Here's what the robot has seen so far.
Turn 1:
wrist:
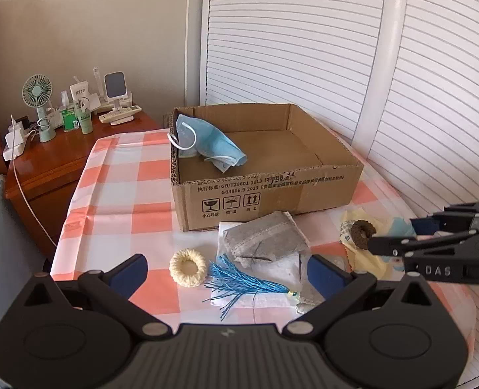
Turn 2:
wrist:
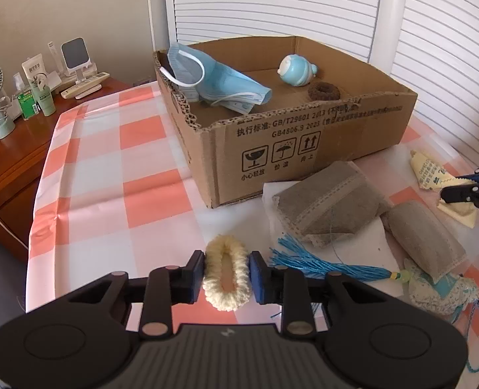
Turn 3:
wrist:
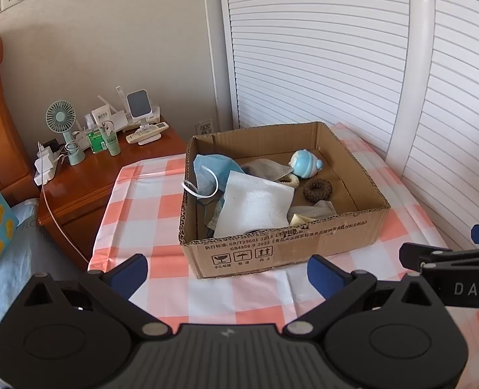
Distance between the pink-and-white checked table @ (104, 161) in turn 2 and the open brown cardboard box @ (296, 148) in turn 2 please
About 19.8 cm.
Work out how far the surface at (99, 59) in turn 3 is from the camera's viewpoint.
About 69.4 cm.
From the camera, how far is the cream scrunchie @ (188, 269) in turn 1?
That's 26.2 cm.
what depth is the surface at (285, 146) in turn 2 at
Roughly 17.9 cm from the viewpoint.
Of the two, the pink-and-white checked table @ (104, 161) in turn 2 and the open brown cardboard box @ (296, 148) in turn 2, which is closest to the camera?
The open brown cardboard box is in front.
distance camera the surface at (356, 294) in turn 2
About 7.9 cm.
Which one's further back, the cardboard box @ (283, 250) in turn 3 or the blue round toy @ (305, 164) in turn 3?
The blue round toy, I'd say.
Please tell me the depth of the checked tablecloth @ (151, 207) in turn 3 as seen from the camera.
The checked tablecloth @ (151, 207) in turn 3 sits about 41.1 cm away.
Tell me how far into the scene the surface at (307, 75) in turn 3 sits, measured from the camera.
That's 62.9 cm.
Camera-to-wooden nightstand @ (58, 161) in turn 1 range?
Roughly 50.2 cm.
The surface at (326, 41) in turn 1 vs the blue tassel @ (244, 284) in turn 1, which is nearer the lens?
The blue tassel @ (244, 284) in turn 1 is nearer the lens.
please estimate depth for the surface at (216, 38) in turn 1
The camera is 84.3 cm from the surface at (216, 38) in turn 1.
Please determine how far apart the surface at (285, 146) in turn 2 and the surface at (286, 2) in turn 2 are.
Around 53.7 cm, point to point.
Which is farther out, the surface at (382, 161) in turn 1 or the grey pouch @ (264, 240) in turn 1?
The farther one is the surface at (382, 161) in turn 1.
